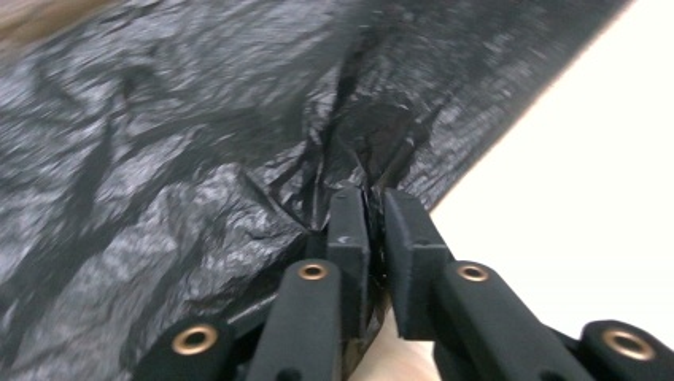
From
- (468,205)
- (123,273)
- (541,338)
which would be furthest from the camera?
(468,205)

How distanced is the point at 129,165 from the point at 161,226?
4.2 cm

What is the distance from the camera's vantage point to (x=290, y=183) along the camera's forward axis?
0.455 ft

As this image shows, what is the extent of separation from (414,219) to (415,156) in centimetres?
6.8

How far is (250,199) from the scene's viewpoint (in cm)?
13.3

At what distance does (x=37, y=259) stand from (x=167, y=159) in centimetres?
5.9

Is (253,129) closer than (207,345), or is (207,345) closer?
(207,345)

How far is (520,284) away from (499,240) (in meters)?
0.019

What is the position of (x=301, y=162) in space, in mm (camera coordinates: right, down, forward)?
(-15, -12, 146)

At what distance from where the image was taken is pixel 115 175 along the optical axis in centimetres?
14.8

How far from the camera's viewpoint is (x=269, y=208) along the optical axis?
0.426ft

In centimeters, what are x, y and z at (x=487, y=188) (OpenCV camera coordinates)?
(6.4, -0.2, 14.4)

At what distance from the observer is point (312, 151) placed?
0.495 ft

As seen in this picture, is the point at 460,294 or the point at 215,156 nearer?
the point at 460,294

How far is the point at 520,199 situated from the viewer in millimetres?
147

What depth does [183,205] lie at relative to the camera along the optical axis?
5.29 inches

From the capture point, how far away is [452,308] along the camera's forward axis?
0.210 feet

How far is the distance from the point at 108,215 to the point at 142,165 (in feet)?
0.090

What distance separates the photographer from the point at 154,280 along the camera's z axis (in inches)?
4.56

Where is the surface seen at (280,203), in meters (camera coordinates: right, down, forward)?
(-0.021, 0.005, 0.131)

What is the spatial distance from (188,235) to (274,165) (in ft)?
0.141

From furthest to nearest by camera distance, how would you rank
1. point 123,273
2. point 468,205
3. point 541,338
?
point 468,205 → point 123,273 → point 541,338
